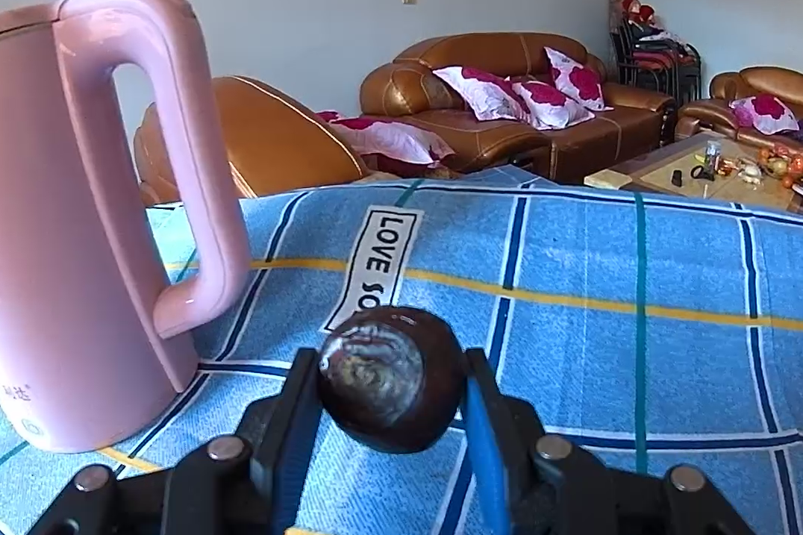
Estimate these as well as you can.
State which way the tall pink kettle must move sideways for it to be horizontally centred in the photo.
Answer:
Right.
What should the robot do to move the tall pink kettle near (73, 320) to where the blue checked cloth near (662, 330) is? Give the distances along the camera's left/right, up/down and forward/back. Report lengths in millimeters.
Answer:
296 mm right; 12 mm down; 44 mm forward.
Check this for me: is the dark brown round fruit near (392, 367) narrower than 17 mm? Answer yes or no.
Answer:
No.
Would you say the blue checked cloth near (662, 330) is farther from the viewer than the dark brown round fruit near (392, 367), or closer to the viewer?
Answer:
Farther.
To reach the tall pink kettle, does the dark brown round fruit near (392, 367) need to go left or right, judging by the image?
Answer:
Left.
